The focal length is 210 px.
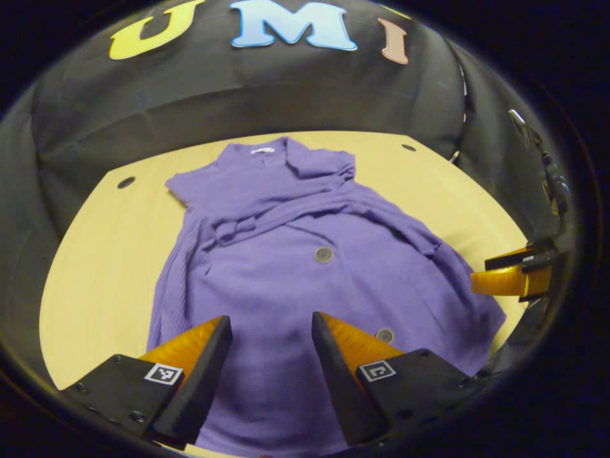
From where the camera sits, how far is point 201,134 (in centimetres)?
50.6

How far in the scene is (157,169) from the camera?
0.41 metres

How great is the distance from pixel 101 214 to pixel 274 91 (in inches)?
23.30

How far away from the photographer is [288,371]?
0.470ft

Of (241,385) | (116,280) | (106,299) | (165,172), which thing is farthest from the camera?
(165,172)

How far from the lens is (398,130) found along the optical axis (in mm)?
681

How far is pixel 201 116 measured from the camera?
0.46m

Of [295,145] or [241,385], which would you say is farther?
[295,145]

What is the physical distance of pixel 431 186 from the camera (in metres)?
0.41

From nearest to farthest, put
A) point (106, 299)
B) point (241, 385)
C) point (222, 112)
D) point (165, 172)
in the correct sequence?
point (241, 385)
point (106, 299)
point (165, 172)
point (222, 112)

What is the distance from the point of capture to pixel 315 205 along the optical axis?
28.3 centimetres

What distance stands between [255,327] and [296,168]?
0.990ft

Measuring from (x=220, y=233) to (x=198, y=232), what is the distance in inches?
1.12

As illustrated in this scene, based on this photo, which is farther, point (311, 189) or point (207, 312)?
point (311, 189)

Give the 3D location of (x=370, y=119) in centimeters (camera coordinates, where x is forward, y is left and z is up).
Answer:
(61.8, -26.0, 44.9)

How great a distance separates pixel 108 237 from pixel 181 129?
17.31 inches

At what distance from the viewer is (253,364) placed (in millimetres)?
145

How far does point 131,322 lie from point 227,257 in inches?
6.33

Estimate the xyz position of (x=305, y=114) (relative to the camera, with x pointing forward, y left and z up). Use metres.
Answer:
(0.554, -0.020, 0.413)

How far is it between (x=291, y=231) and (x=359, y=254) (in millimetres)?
94

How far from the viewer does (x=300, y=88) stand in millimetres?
471

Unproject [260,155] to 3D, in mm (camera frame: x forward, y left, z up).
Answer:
(428, 97, 192)

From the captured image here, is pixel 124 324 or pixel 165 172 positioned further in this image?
pixel 165 172
